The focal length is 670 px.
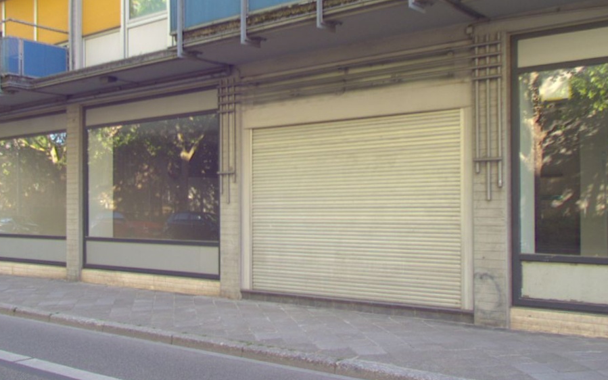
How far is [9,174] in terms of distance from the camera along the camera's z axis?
1565 centimetres

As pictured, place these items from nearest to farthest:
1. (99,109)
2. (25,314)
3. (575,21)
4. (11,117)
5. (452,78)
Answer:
(575,21) < (452,78) < (25,314) < (99,109) < (11,117)

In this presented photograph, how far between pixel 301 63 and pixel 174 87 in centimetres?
256

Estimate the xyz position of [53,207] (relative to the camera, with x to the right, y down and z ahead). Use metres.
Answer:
(-6.44, 0.43, 16.68)

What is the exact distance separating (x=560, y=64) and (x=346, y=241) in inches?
132

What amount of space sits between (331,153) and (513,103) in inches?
98.7

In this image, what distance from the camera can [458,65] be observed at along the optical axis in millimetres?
8647

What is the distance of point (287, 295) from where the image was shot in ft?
32.3

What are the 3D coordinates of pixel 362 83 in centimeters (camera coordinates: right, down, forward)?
(75, -138, 921)

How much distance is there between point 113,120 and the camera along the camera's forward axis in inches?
480

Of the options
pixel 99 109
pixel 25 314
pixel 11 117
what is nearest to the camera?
pixel 25 314

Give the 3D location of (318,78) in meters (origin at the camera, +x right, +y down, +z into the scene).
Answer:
(0.18, -1.55, 9.74)

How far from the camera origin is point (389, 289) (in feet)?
29.8

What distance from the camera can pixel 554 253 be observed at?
7981 millimetres

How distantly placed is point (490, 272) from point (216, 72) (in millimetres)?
5053

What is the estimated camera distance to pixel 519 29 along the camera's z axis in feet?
27.0

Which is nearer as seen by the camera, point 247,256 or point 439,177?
point 439,177

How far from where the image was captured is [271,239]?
401 inches

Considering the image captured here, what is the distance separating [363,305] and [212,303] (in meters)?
2.38

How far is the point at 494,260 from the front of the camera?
325 inches

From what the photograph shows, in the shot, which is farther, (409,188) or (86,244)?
(86,244)

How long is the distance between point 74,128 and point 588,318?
9304 millimetres
